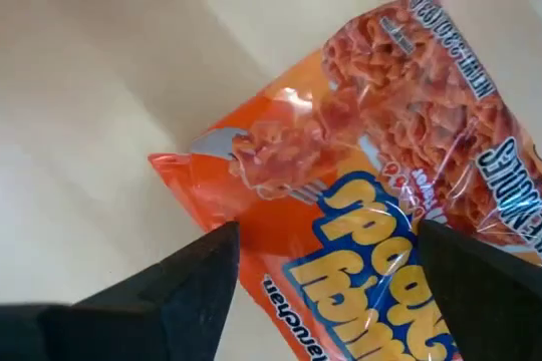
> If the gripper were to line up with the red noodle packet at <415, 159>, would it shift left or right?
Pretty sure it's right.
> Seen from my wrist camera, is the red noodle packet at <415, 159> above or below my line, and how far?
Nudge it 1.0 in up.
